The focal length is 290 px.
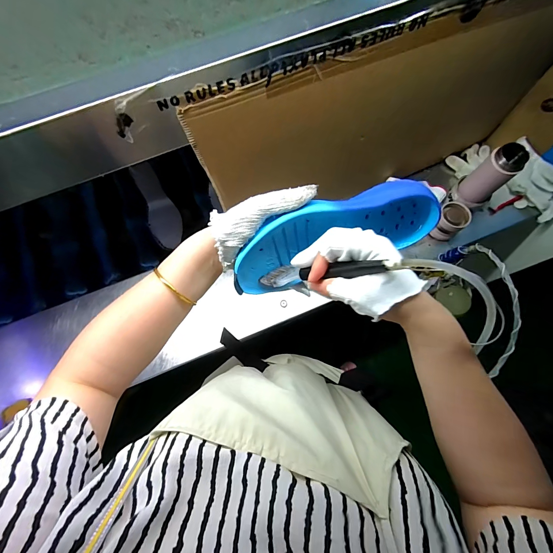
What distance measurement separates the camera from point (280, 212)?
0.305 meters

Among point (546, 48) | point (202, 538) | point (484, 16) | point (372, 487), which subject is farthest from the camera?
point (546, 48)

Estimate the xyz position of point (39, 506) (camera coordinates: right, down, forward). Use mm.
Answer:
(-150, 145, 182)

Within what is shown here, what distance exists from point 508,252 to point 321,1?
89.2 cm

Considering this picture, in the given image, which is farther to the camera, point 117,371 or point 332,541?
point 117,371

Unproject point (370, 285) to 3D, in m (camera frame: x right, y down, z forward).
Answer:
(0.083, 0.008, 0.255)

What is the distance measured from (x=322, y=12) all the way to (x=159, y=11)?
19.0 centimetres

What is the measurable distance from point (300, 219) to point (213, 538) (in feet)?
0.903

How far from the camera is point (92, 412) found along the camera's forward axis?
0.263 metres

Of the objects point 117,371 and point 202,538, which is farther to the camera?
point 117,371

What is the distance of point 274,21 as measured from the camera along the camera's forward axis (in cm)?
32.8

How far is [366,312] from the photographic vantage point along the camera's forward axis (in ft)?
0.827

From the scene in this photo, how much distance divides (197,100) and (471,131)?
2.183 ft

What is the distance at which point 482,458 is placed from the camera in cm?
25.3

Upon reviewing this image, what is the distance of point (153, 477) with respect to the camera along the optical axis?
199mm

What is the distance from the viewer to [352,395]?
1.123ft

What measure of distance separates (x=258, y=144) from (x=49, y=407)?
0.412 meters

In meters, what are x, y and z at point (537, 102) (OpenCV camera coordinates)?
(0.544, -0.363, 0.602)

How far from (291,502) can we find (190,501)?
7.0 cm

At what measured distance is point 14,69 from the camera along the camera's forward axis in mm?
323

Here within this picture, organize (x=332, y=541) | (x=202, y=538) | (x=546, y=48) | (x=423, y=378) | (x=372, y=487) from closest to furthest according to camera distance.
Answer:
(x=332, y=541), (x=202, y=538), (x=372, y=487), (x=423, y=378), (x=546, y=48)

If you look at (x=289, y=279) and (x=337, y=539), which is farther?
(x=289, y=279)

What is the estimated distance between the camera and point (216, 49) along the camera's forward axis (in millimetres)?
316
